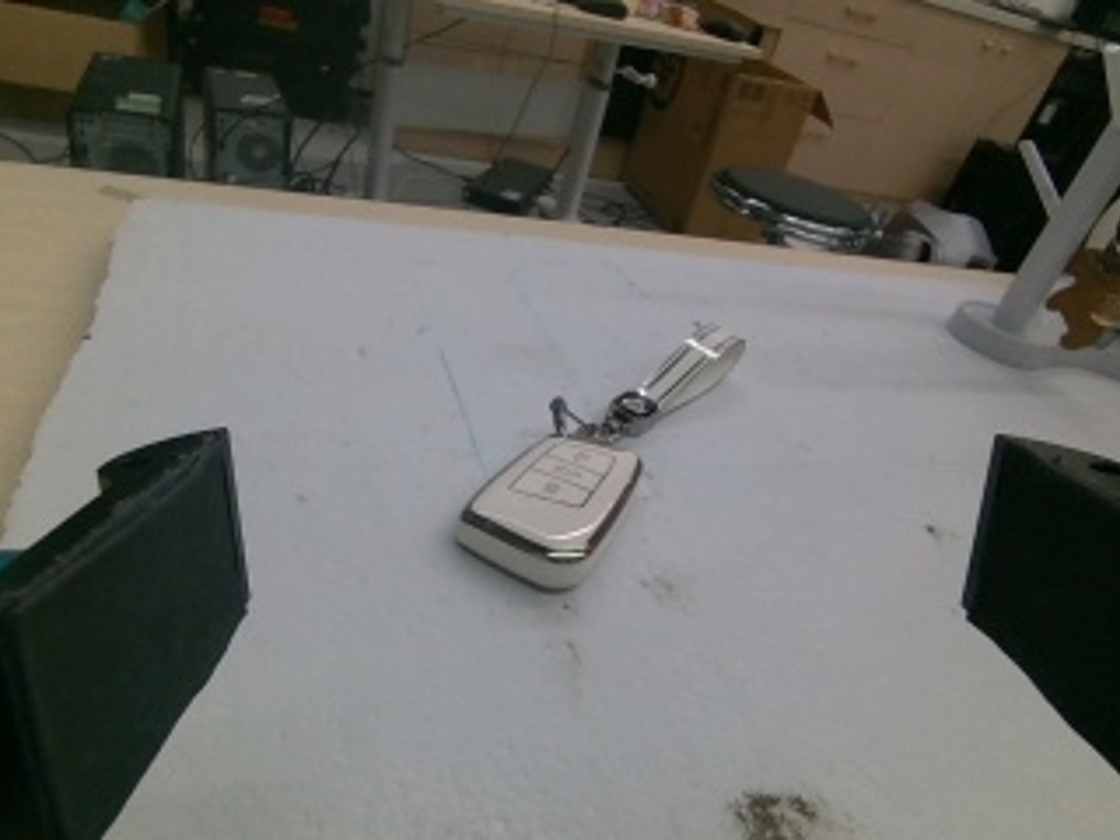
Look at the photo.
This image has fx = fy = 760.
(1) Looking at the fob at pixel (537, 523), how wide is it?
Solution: Roughly 3.8 centimeters.
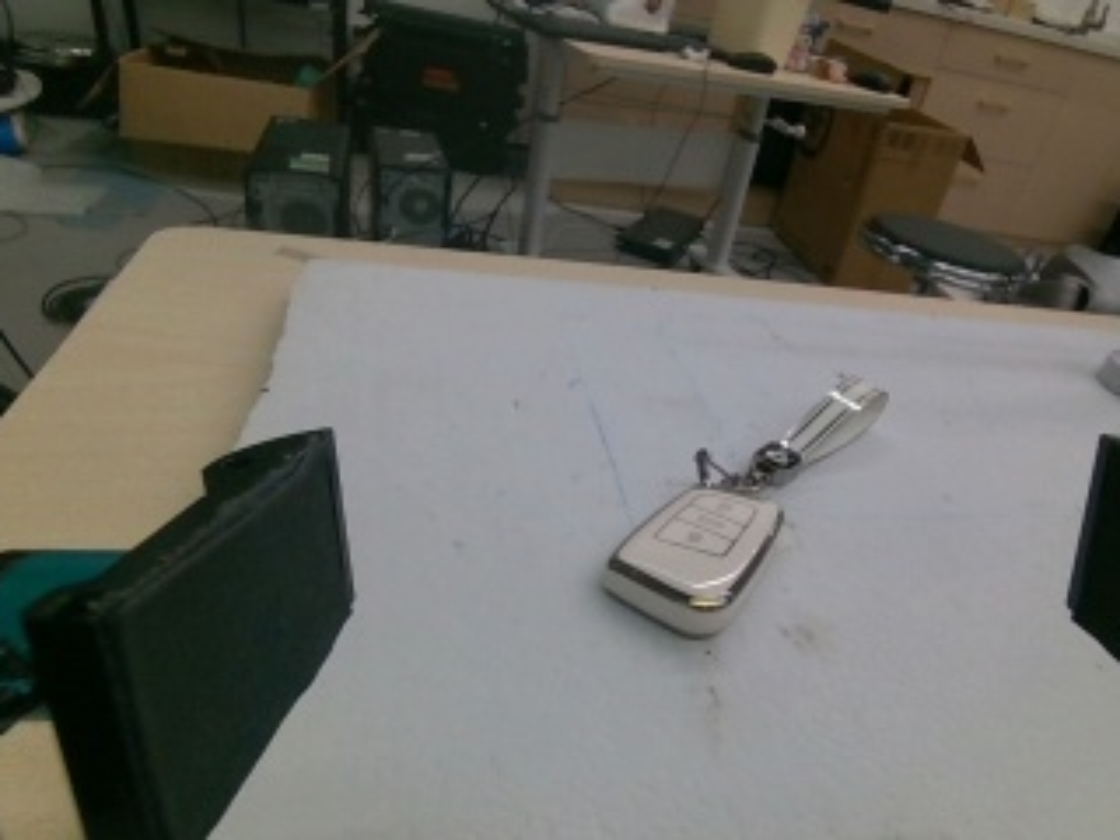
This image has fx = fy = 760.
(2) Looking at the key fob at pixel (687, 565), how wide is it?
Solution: Roughly 3.8 centimeters.
